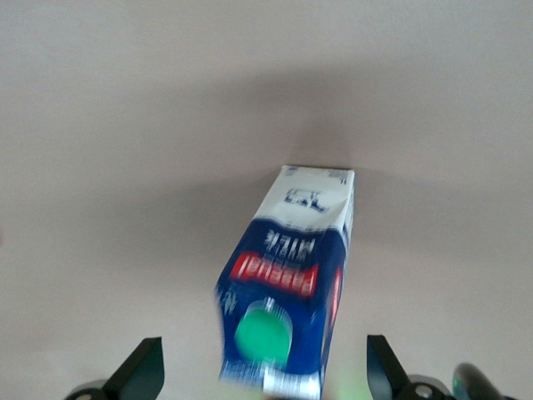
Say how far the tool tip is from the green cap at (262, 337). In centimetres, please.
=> 3.1 centimetres.
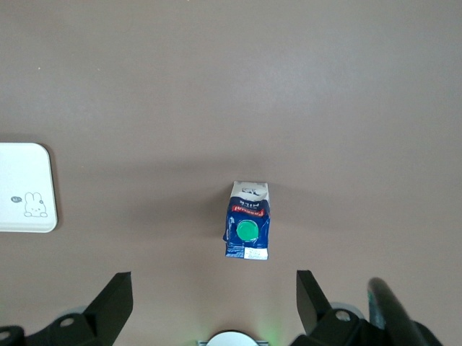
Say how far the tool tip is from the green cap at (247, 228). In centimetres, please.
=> 29.8 centimetres.
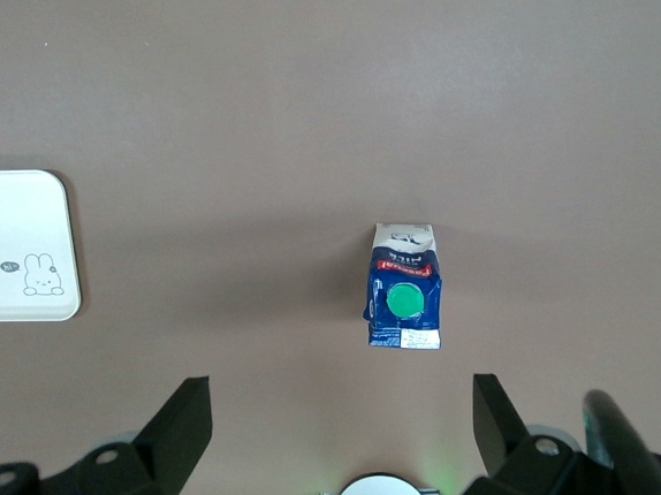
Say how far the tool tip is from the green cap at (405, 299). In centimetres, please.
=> 27.5 centimetres.
